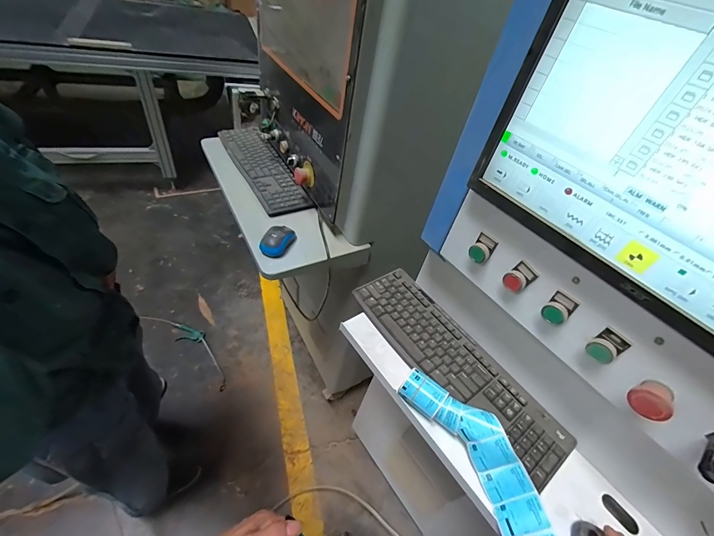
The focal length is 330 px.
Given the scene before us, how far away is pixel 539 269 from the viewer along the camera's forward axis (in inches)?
19.42

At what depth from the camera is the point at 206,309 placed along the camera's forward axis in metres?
1.839

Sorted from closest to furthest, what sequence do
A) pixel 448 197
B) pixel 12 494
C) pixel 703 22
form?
pixel 703 22 → pixel 448 197 → pixel 12 494

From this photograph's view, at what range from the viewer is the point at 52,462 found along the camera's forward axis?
0.586 meters

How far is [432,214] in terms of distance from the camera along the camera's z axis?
562mm

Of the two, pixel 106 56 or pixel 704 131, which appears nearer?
pixel 704 131

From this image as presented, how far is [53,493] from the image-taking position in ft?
3.975

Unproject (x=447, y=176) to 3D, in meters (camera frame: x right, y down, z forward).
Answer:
(0.140, -0.142, 0.511)

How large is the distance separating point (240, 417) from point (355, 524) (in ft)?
2.128

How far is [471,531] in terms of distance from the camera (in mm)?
1165

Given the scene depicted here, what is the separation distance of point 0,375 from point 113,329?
34.5 centimetres

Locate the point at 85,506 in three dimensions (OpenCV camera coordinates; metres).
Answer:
(-0.981, 0.863, 1.198)

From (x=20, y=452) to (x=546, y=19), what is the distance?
61.4 cm

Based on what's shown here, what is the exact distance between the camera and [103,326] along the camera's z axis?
0.553 meters

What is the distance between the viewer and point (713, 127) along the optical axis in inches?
10.64

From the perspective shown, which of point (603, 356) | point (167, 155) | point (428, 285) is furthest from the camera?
point (167, 155)

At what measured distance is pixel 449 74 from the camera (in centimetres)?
59.7

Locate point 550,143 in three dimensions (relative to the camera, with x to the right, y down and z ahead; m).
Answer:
(0.217, -0.139, 0.371)

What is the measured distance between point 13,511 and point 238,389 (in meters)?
0.822

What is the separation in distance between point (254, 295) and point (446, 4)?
174.1 centimetres

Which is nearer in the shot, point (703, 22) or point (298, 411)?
point (703, 22)

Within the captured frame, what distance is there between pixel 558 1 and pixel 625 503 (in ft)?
2.218

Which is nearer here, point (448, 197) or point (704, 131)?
point (704, 131)
